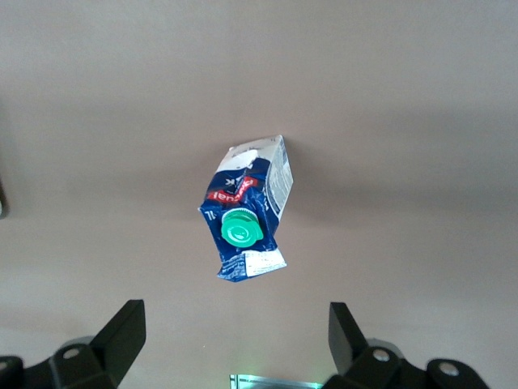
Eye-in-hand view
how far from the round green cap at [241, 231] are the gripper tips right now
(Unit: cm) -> 9.9 centimetres.
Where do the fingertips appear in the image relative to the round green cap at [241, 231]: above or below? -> Below.
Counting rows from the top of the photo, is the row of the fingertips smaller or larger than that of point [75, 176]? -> Larger.
